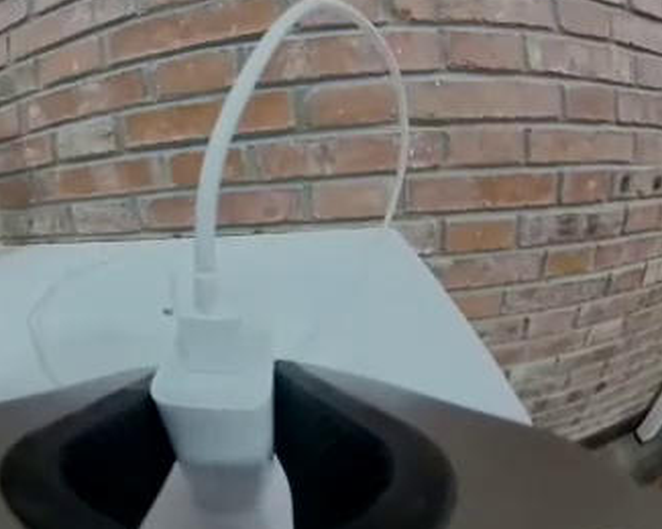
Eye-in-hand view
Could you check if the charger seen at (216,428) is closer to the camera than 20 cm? yes
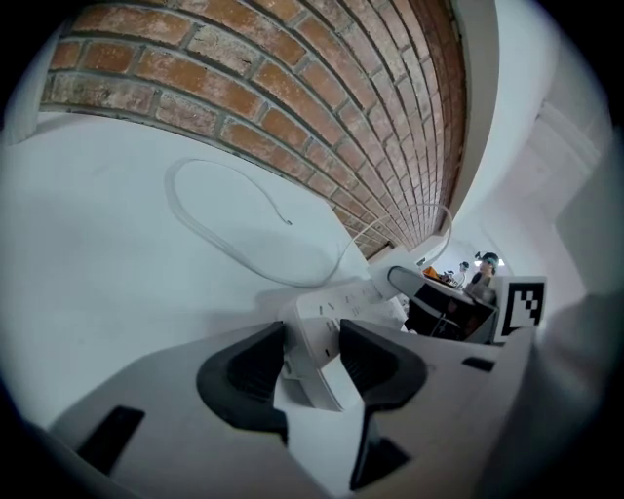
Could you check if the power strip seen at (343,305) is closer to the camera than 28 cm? yes
